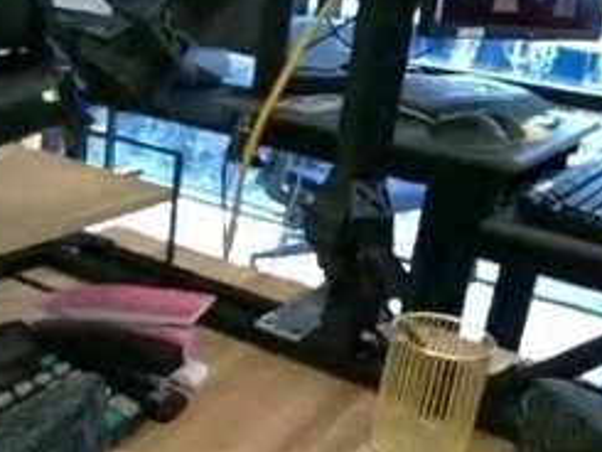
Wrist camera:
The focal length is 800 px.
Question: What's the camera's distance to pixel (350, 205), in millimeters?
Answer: approximately 695 millimeters

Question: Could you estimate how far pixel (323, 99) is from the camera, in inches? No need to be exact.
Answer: approximately 52 inches

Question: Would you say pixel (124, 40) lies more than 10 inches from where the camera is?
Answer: yes

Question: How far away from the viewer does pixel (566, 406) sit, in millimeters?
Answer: approximately 92 millimeters

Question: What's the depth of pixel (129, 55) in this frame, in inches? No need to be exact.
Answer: approximately 22 inches

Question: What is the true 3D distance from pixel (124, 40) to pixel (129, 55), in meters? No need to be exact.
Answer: approximately 0.01 meters

